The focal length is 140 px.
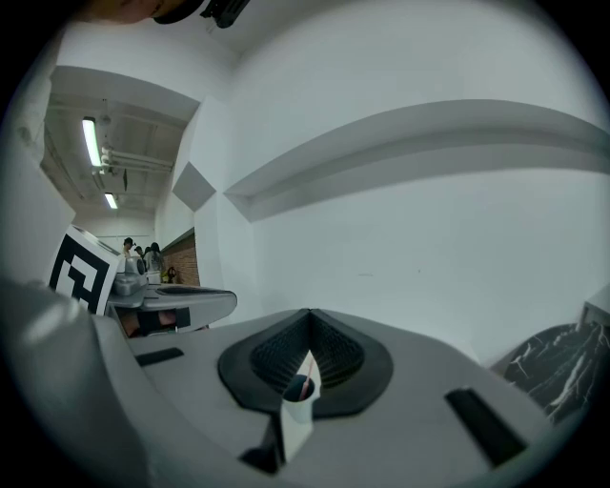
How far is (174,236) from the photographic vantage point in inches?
51.66

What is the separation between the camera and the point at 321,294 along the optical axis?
0.54m

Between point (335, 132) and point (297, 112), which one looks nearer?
point (335, 132)

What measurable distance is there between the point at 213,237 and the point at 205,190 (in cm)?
24.5

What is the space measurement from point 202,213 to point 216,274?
0.36m

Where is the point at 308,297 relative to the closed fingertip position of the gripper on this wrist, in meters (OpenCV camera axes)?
(0.003, 0.173, 0.468)

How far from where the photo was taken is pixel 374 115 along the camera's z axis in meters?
0.26

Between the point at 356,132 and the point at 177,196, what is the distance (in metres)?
1.03

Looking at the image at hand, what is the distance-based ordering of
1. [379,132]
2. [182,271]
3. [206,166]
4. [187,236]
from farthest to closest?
[182,271], [187,236], [206,166], [379,132]

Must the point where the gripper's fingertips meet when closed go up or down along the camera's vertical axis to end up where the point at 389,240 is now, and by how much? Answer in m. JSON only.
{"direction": "up", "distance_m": 0.061}

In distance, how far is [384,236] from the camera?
1.356 ft

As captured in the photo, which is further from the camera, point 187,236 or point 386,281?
point 187,236

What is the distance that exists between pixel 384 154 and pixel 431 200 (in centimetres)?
20.0

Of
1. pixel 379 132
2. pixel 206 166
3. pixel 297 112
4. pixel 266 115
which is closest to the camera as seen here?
pixel 379 132

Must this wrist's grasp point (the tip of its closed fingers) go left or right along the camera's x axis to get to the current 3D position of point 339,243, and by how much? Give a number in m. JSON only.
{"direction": "right", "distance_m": 0.113}

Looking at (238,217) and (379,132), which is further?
(238,217)

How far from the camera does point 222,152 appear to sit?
595 mm

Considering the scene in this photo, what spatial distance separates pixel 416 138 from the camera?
32.3cm

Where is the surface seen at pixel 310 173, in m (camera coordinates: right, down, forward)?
(0.004, -0.268, 0.524)

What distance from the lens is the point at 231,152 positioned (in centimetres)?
55.3

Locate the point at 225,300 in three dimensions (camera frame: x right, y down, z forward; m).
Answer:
(-0.095, 0.065, 0.143)

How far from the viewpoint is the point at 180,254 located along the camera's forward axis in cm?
162.6

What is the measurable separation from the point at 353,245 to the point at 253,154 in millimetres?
493

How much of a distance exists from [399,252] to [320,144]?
40.0 cm

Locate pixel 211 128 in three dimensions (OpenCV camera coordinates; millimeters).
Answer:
(-513, -603, 546)

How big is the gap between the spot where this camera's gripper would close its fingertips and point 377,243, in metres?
0.39

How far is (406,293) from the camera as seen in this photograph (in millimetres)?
387
